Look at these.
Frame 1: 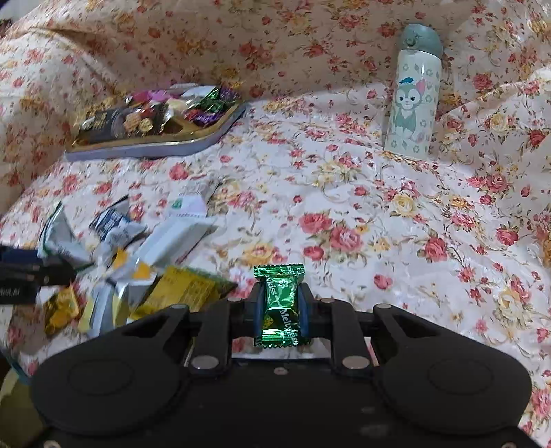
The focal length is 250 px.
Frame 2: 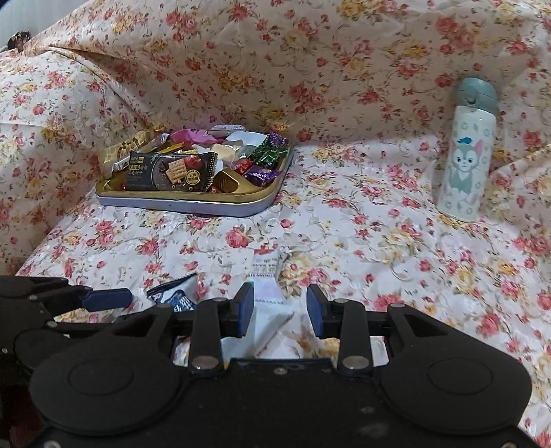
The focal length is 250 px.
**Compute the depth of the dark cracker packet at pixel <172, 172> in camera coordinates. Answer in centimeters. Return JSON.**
{"value_cm": 30.5}

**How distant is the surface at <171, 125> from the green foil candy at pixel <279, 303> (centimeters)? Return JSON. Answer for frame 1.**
{"value_cm": 28.9}

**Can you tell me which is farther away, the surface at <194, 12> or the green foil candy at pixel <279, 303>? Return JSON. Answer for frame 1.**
{"value": "surface at <194, 12>"}

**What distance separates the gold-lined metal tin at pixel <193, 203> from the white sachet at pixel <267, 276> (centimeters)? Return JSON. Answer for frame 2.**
{"value_cm": 13.9}

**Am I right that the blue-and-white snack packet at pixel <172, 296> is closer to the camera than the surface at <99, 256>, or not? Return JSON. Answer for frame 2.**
{"value": true}

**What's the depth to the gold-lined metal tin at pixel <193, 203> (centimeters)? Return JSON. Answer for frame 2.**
{"value_cm": 29.6}

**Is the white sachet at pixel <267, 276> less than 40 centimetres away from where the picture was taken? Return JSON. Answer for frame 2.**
{"value": true}

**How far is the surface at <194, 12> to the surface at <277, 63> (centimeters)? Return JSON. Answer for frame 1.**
{"value_cm": 16.8}

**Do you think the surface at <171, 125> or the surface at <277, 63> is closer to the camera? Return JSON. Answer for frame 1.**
{"value": "surface at <171, 125>"}

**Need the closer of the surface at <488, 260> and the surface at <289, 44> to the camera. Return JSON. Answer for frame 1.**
{"value": "surface at <488, 260>"}

